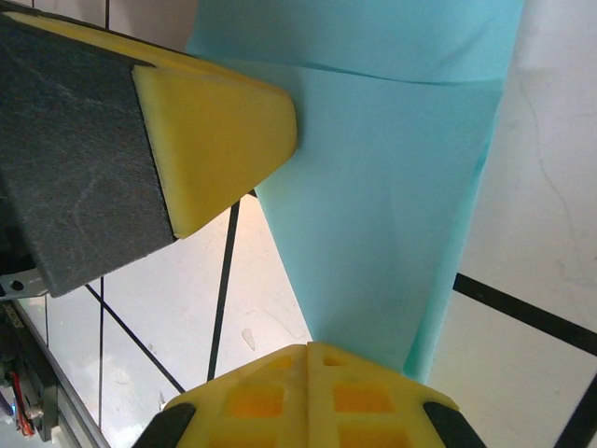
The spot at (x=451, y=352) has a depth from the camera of 8.0 centimeters.
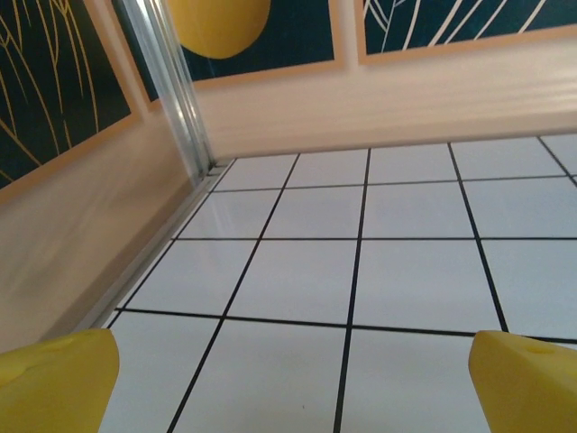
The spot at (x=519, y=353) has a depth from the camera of 7.7 centimeters.
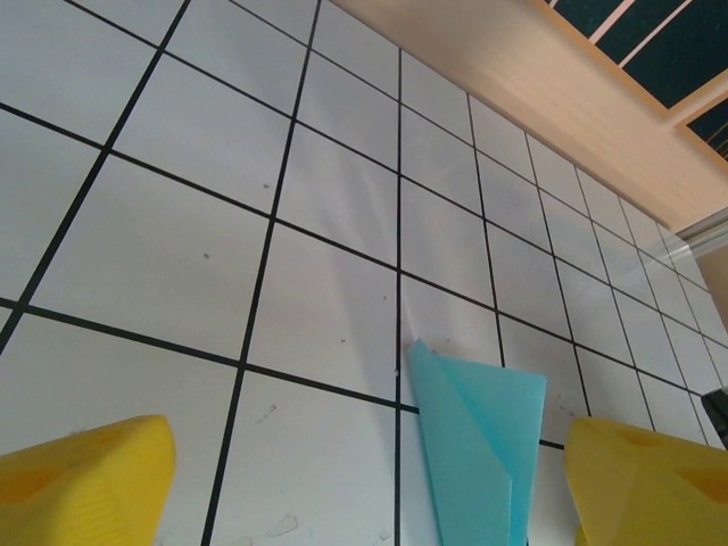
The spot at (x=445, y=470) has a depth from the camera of 25.5 centimeters.
